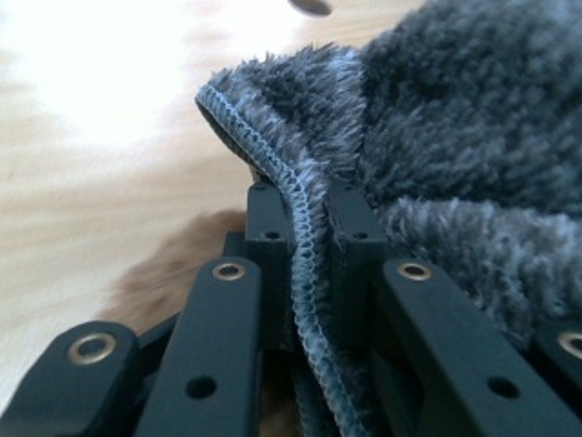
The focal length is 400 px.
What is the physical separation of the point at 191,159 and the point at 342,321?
0.178 metres

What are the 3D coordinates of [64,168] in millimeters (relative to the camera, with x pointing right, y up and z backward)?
(-124, 27, -209)

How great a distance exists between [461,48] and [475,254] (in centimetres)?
5.7

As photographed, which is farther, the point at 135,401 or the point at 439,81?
the point at 439,81

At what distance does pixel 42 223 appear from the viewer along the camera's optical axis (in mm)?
187

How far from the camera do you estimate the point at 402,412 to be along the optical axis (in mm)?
65

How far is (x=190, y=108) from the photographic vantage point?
0.266m

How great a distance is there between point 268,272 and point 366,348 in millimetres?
28

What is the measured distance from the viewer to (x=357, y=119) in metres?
0.127

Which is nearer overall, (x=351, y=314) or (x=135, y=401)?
(x=135, y=401)

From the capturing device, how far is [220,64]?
30.8 cm

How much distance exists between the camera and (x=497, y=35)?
0.345 feet

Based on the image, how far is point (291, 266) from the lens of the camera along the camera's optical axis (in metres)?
0.092

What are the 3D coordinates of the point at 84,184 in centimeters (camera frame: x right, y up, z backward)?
(-11.1, 1.8, -20.6)

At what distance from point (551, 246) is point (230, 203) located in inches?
6.52

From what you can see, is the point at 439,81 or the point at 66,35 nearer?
the point at 439,81

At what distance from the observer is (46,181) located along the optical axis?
20.1 cm
